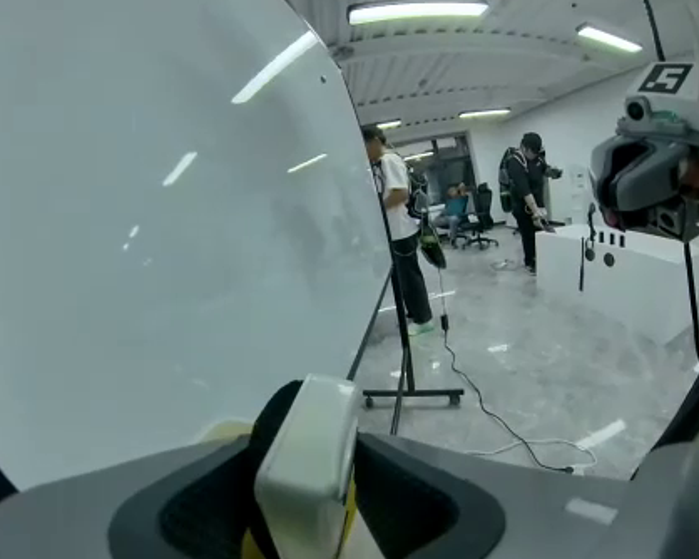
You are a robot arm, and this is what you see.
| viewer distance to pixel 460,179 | 503.9 cm. |
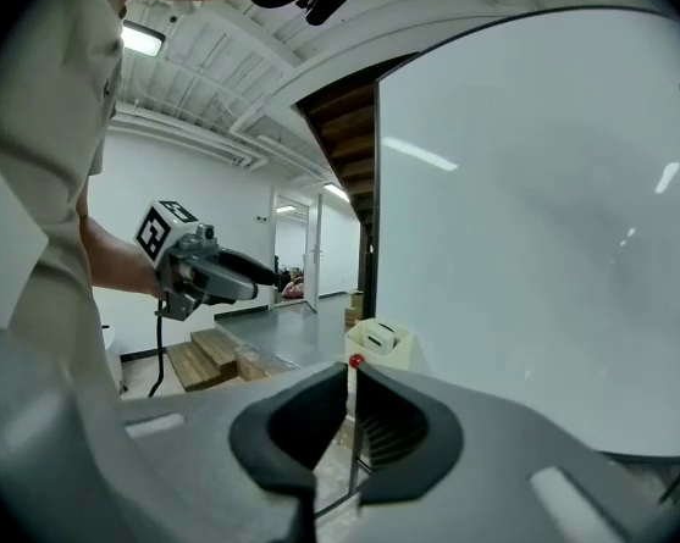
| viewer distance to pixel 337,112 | 158.5 cm. |
